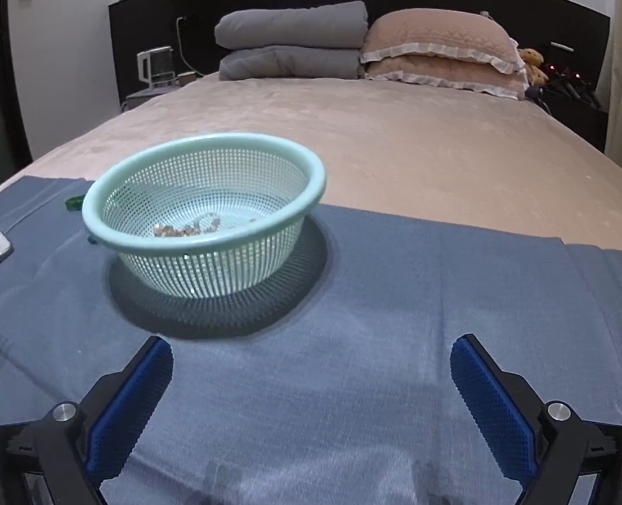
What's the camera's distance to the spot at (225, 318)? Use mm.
253 millimeters
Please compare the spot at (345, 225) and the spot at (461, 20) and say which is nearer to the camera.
the spot at (345, 225)
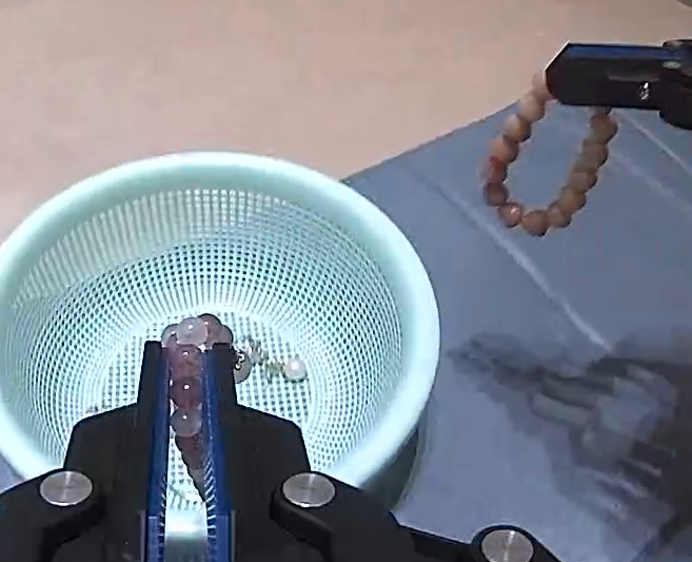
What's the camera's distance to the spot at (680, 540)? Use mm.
298 millimeters
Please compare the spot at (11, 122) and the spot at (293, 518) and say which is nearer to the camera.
the spot at (293, 518)
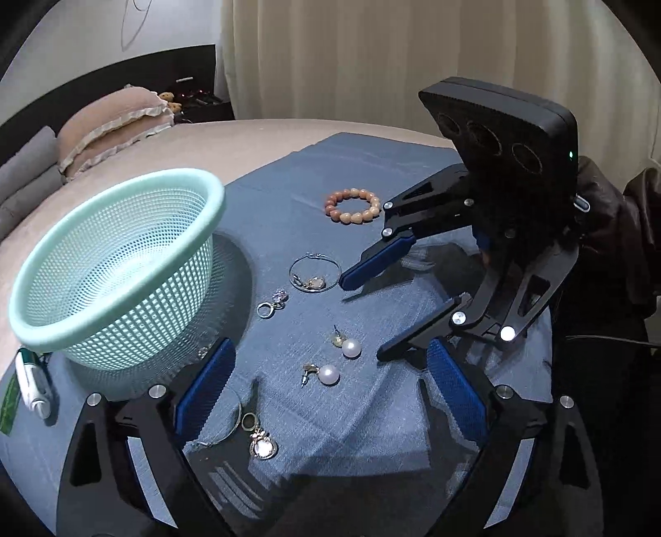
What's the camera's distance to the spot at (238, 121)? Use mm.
809 millimeters
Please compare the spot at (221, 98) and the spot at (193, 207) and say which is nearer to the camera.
the spot at (193, 207)
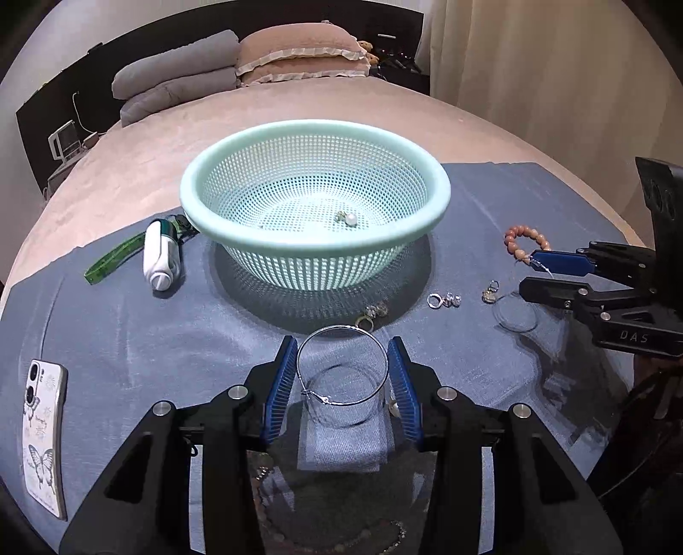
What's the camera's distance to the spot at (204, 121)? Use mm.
528 millimeters
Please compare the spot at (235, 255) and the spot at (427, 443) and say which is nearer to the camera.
the spot at (427, 443)
